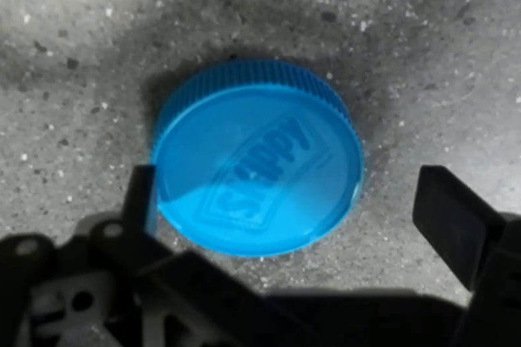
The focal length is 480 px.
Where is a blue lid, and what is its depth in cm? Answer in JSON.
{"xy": [258, 150], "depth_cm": 15.5}
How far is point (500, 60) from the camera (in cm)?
15.6
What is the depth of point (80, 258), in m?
0.11
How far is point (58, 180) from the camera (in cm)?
18.4
